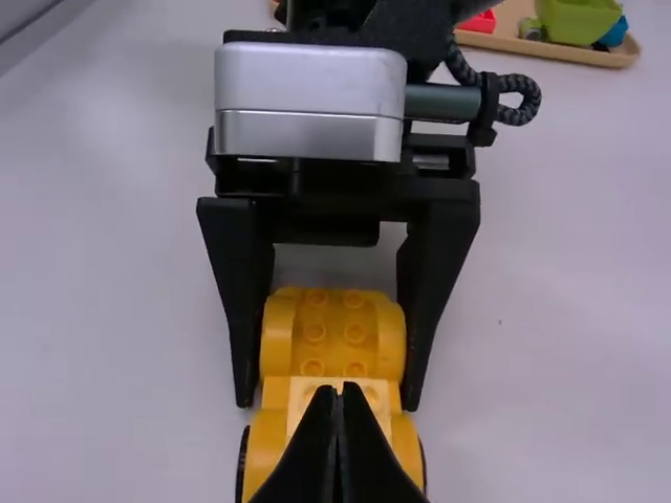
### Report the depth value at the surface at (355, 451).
6.3 cm.

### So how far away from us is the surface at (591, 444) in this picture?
16.8 cm.

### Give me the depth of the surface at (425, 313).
15.4 cm.

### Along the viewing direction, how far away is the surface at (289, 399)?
13.8 cm.

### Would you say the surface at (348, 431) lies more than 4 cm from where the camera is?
Yes.

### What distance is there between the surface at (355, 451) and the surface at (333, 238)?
13.3 cm.

